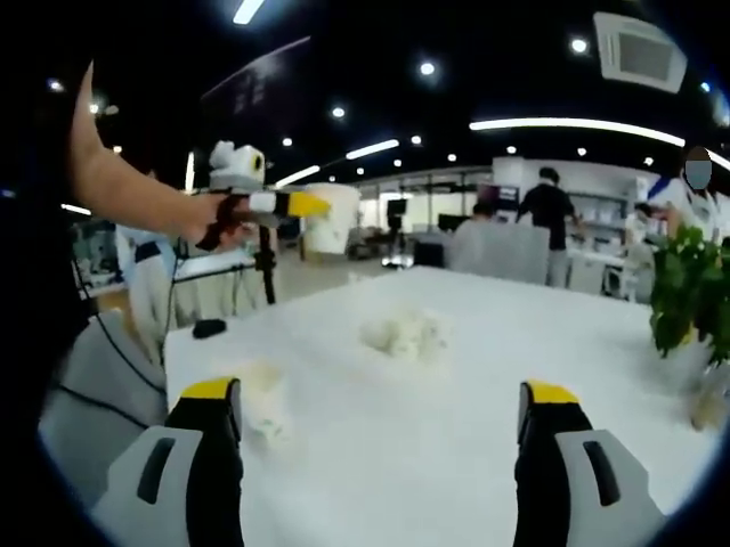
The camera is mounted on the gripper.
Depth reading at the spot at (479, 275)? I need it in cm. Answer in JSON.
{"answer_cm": 109.4}

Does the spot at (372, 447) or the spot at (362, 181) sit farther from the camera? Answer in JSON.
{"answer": "spot at (362, 181)"}

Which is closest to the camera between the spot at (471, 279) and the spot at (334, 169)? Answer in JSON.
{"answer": "spot at (471, 279)"}

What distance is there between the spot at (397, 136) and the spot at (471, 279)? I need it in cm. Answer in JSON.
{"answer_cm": 418.2}

